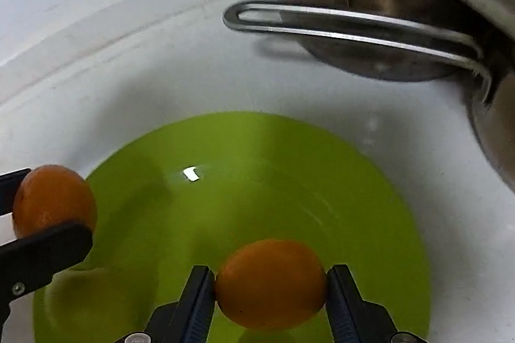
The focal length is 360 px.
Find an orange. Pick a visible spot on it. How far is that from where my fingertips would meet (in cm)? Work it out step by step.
Where the fingertips would meet: pixel (273, 274), depth: about 12.9 cm
Orange: pixel (269, 285), depth: about 10.6 cm
Ahead = object depth - fingertip depth = 10.6 - 12.9 = -2.3 cm
Right of the fingertips: about -0.1 cm
Down from the fingertips: about -0.3 cm
Distance = sqrt(ahead^2 + right^2 + down^2) = sqrt((-2.3)^2 + (-0.1)^2 + (-0.3)^2) = 2.3 cm
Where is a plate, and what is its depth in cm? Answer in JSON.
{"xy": [202, 186], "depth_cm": 21.6}
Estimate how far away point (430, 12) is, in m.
0.191
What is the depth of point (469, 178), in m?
0.205
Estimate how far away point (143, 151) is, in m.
0.221
